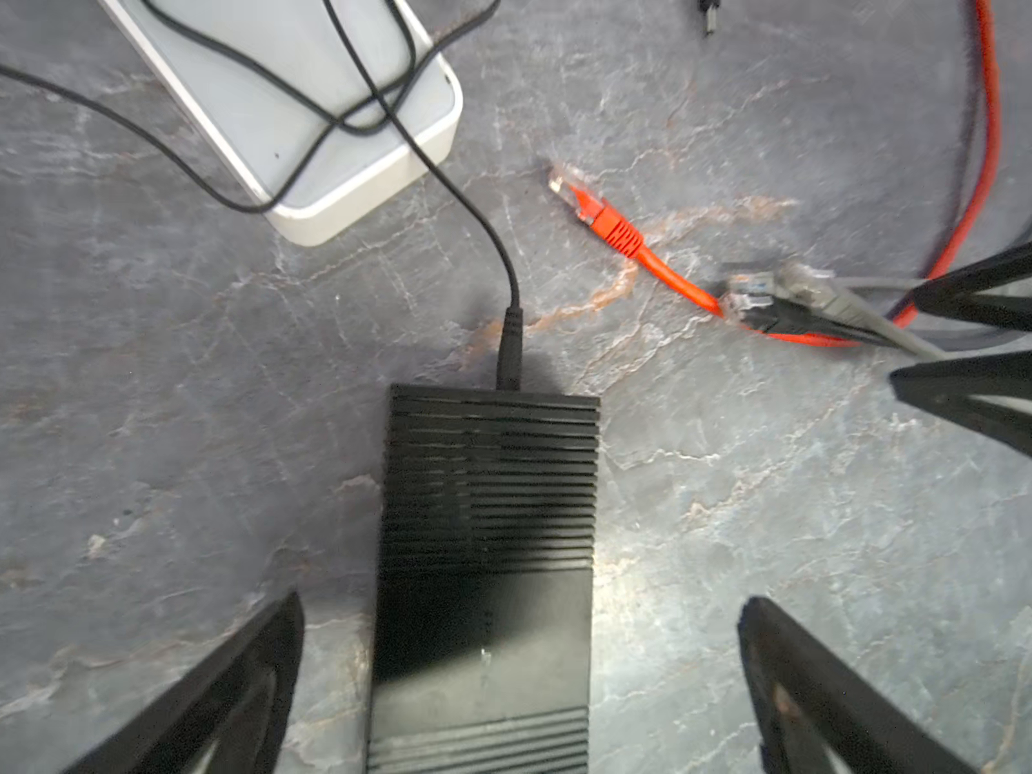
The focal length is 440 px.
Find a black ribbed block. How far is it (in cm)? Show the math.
Position in the image: (482, 678)
Opposite edges: (379, 579), (590, 586)
Size in pixels = sqrt((590 - 379)^2 + (586 - 579)^2) = 211 px
Actual size ≈ 6.4 cm
Distance = focal length * actual size / size in pixels = 440 * 6.4 / 211 = 13.3 cm
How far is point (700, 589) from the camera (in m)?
0.179
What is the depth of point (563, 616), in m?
0.134
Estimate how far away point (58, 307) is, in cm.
12.2
